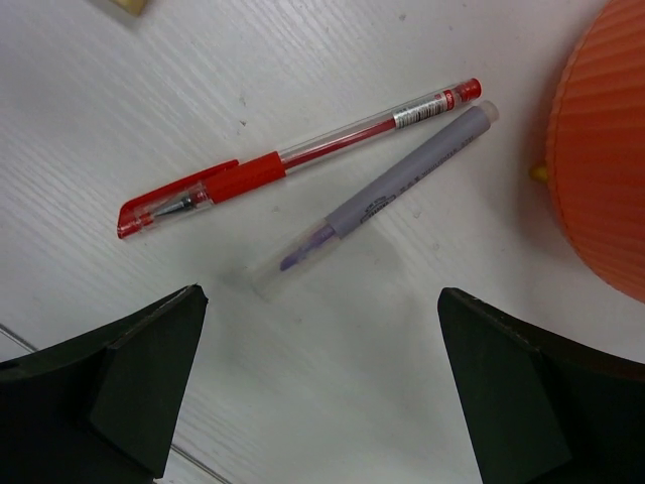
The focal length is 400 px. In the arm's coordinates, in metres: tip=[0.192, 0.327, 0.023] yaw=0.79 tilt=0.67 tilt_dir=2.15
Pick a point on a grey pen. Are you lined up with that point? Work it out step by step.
Grey pen: at (474, 123)
Spot straight below the gripper: (312, 281)
Offset right in the picture ≈ 0.065 m
Offset up in the picture ≈ 0.064 m
Picture right, in the arm's axes = (cos(yaw), sin(yaw)) = (cos(0.79), sin(0.79)) = (0.704, 0.710)
Picture up, in the arm's axes = (-sin(yaw), cos(yaw)) = (-0.710, 0.704)
Move = offset right · picture right + offset up · picture up = 0.065 · (0.704, 0.710) + 0.064 · (-0.710, 0.704) = (0.000, 0.091) m
New position = tip + move = (0.192, 0.327) + (0.000, 0.091) = (0.192, 0.418) m
Distance to move = √(0.000² + 0.091²) = 0.091 m
Lined up (within 0.02 m)? 0.091 ≥ 0.02, so no
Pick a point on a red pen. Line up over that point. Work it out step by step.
Red pen: at (227, 180)
Spot straight below the gripper: (312, 281)
Offset right in the picture ≈ -0.032 m
Offset up in the picture ≈ 0.043 m
Picture right, in the arm's axes = (cos(yaw), sin(yaw)) = (cos(0.79), sin(0.79)) = (0.704, 0.710)
Picture up, in the arm's axes = (-sin(yaw), cos(yaw)) = (-0.710, 0.704)
Move = offset right · picture right + offset up · picture up = -0.032 · (0.704, 0.710) + 0.043 · (-0.710, 0.704) = (-0.053, 0.008) m
New position = tip + move = (0.192, 0.327) + (-0.053, 0.008) = (0.139, 0.335) m
Distance to move = √((-0.053)² + 0.008²) = 0.054 m
Already lined up (within 0.02 m)? 0.054 ≥ 0.02, so no
